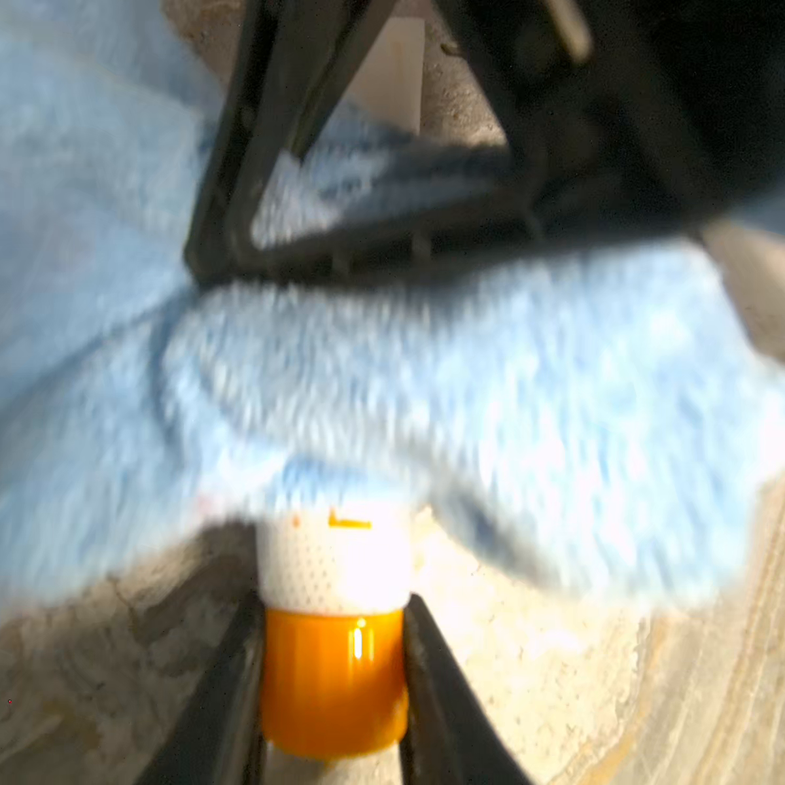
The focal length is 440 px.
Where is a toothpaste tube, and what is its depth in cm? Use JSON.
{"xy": [335, 564], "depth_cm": 8.2}
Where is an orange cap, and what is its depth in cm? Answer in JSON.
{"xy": [335, 678], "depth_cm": 7.7}
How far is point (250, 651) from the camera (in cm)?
7.9
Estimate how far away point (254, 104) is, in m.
0.069
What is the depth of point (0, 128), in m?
0.077
